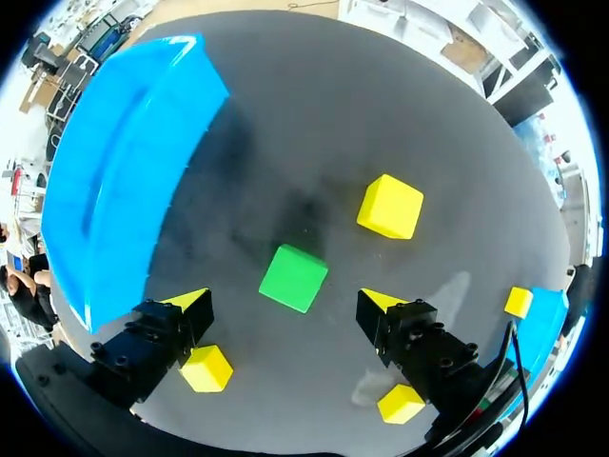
How far from the camera would you say the yellow cube @ x=206, y=368 is? -> About 11 cm
Compare the green cube @ x=294, y=277 with pixel x=406, y=170: which one is closer to the camera? -> The green cube @ x=294, y=277
Looking at this photo, what's the depth of pixel x=281, y=368? -> About 13 cm
what is distance of pixel x=327, y=296 to the camera -> About 13 cm
